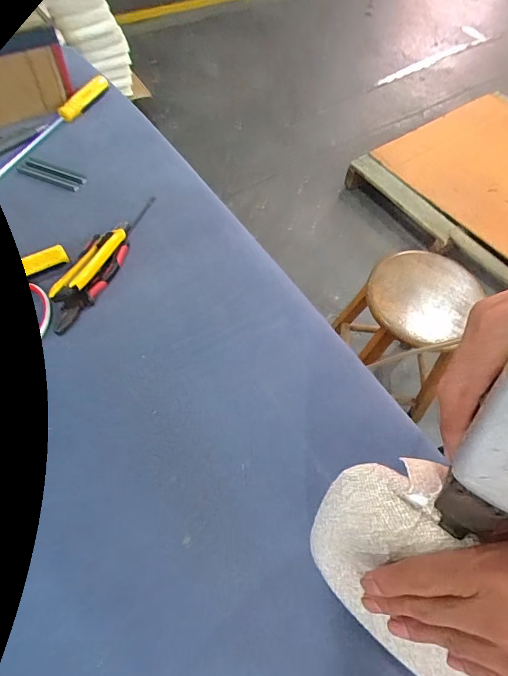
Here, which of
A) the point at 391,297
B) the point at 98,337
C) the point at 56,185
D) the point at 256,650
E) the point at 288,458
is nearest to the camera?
the point at 256,650

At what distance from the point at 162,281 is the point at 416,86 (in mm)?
2355

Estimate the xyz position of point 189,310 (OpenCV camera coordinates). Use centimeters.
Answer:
(-8.4, -3.6, 52.1)

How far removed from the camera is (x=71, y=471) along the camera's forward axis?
0.42m

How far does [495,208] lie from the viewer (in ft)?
5.23

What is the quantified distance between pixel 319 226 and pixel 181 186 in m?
1.14

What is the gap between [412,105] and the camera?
211.2cm

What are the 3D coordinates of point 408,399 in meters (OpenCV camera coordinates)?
(0.450, 0.179, 1.166)

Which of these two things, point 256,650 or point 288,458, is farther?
point 288,458

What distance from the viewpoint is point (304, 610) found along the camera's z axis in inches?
14.21

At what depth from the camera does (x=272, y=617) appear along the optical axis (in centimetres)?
35.9

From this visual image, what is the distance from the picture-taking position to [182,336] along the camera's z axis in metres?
0.50

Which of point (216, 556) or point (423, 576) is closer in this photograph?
point (423, 576)

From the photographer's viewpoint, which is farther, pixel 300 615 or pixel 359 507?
pixel 300 615

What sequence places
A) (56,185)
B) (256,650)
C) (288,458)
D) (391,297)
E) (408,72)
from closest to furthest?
(256,650), (288,458), (56,185), (391,297), (408,72)

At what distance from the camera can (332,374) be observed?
1.626ft

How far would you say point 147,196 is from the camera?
2.043 feet

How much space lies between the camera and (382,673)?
0.34m

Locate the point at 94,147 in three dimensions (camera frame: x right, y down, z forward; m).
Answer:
(-0.267, -0.319, 0.672)

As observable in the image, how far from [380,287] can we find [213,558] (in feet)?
2.38

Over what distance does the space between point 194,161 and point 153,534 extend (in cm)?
192.3

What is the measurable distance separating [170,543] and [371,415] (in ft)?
0.85

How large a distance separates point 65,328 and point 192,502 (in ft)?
0.85
